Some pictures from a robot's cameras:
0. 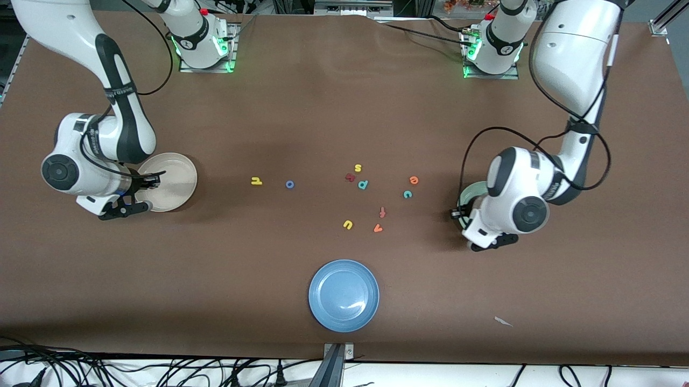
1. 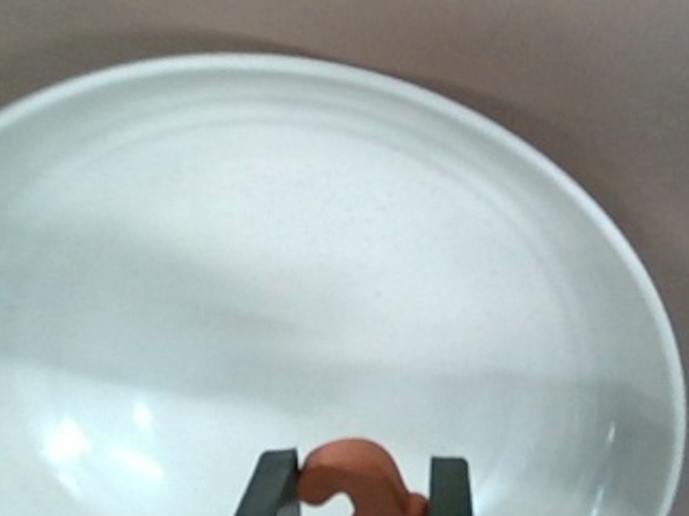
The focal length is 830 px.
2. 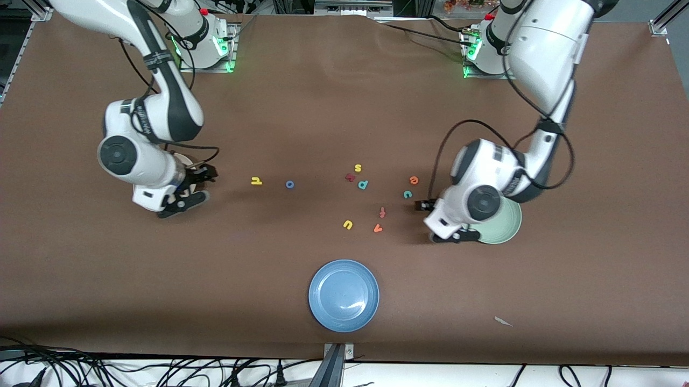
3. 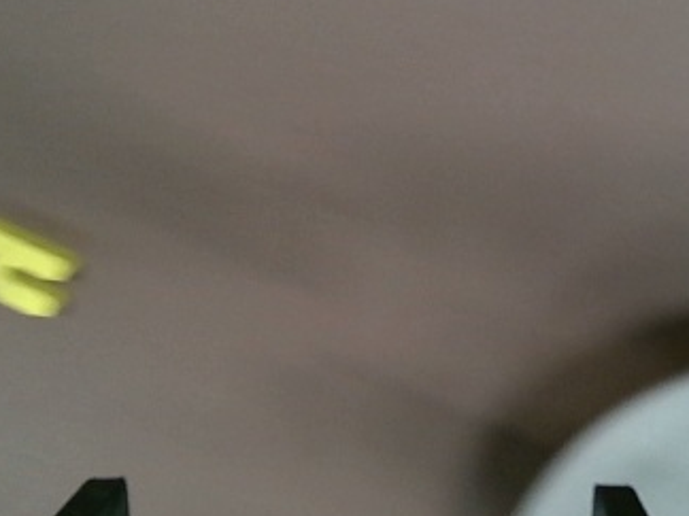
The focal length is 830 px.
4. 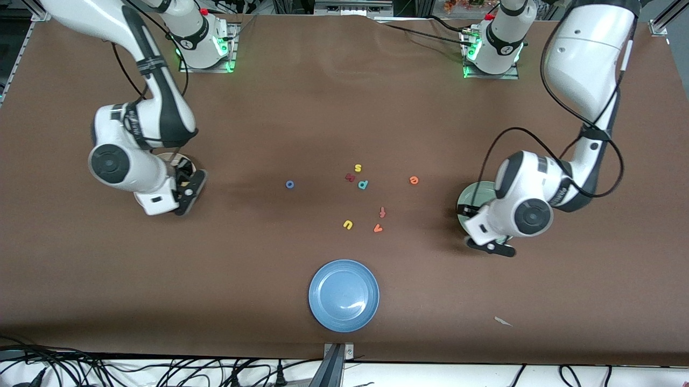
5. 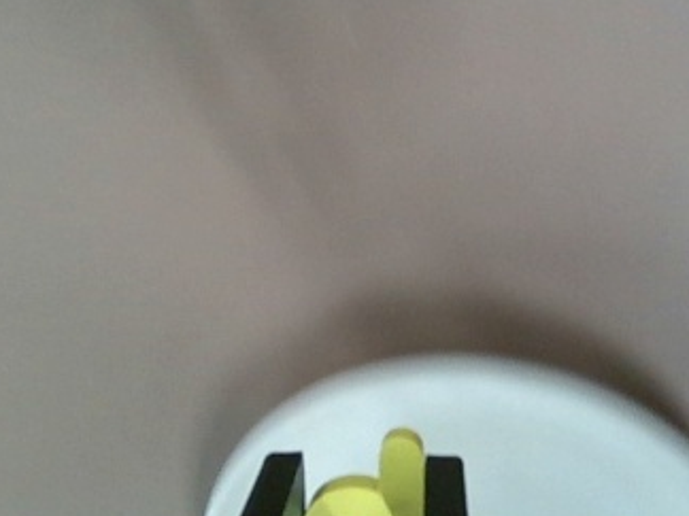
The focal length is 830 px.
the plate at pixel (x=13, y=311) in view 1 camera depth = 21.1 centimetres.
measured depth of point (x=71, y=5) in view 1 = 18.2 centimetres.
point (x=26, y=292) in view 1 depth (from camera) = 20.8 centimetres.
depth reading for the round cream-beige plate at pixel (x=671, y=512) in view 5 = 26.9 centimetres.
